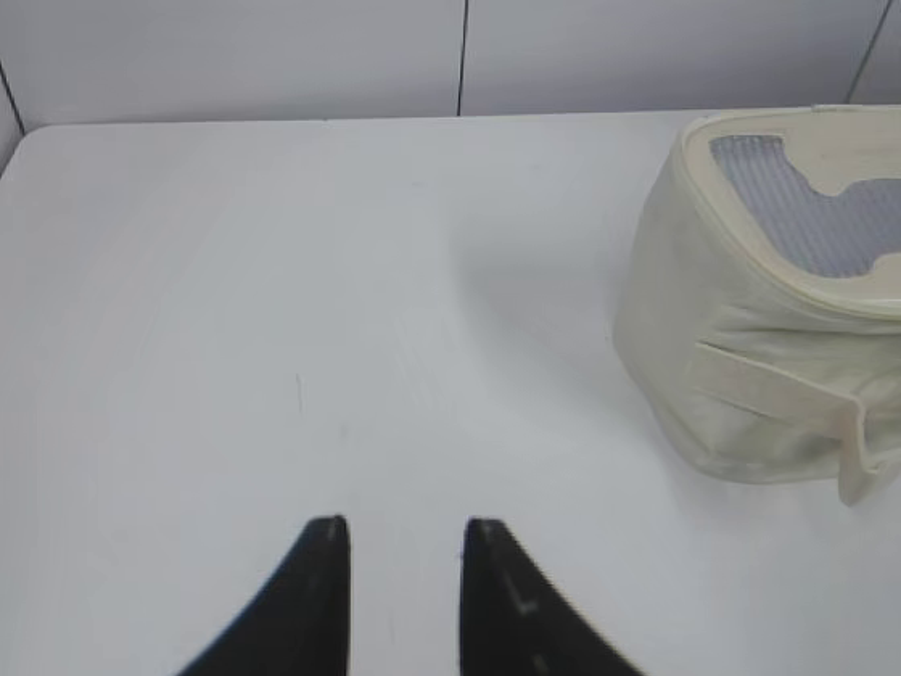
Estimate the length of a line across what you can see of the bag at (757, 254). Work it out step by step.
Real size: about 20.1 cm
Opposite edges: (757, 111), (757, 483)
Size in the image = 483 - 111 = 372 px
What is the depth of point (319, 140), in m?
0.698
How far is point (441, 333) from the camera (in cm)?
52.3
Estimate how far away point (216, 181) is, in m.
0.652
